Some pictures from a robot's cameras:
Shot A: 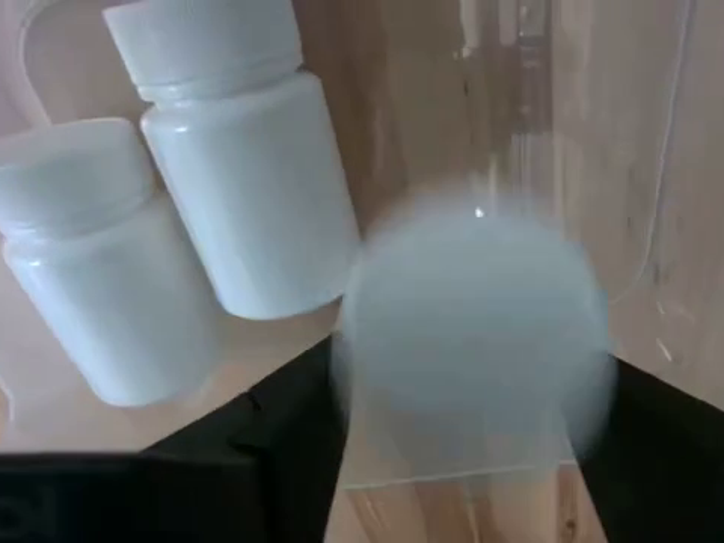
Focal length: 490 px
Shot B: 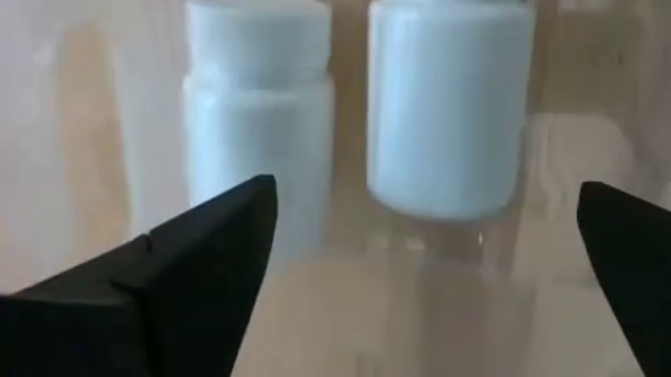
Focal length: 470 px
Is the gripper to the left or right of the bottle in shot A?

right

